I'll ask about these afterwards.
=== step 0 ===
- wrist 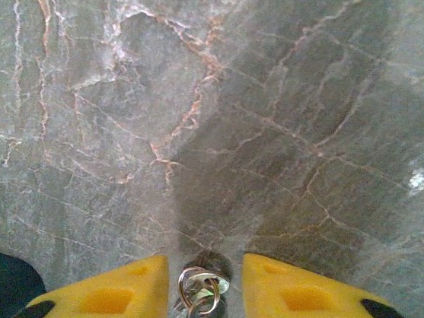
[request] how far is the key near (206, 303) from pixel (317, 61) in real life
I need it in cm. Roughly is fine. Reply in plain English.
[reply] Just about 8 cm.
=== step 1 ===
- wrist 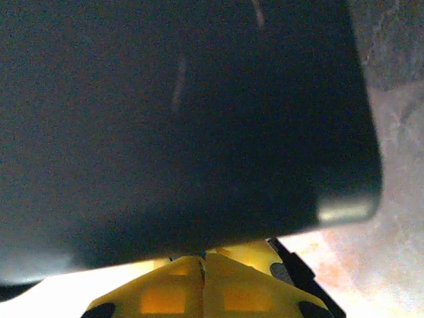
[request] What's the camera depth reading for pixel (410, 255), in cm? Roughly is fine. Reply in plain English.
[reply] Looks like 19 cm.
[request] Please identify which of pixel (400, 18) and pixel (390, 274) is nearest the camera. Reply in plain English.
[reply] Going with pixel (400, 18).
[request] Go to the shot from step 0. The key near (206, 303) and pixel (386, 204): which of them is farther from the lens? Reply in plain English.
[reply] The key near (206, 303) is further.
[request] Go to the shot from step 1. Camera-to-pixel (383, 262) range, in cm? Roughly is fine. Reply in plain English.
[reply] The depth is 27 cm.
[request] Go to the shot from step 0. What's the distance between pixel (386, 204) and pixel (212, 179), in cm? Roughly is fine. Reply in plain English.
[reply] Roughly 4 cm in a straight line.
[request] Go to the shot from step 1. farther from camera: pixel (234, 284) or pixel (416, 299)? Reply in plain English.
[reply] Pixel (416, 299).
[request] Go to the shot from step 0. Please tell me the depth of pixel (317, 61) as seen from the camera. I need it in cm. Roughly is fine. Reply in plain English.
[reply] It's about 6 cm away.
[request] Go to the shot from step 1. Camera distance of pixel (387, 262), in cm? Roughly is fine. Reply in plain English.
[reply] That's 25 cm.
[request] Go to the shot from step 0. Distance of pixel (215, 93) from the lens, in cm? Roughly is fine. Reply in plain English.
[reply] Depth: 7 cm.
